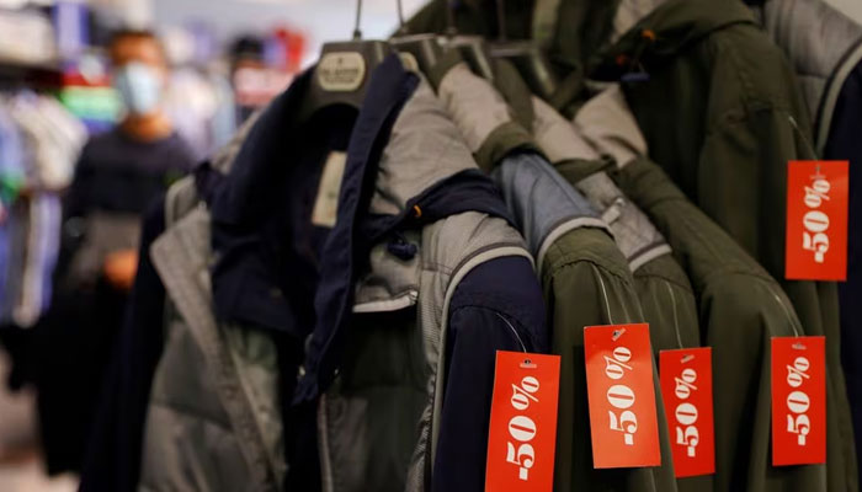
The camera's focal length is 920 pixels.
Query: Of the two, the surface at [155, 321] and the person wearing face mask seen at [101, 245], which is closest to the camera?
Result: surface at [155, 321]
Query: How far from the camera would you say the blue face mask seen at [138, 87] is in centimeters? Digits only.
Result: 254
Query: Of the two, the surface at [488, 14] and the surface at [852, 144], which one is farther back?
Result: surface at [488, 14]
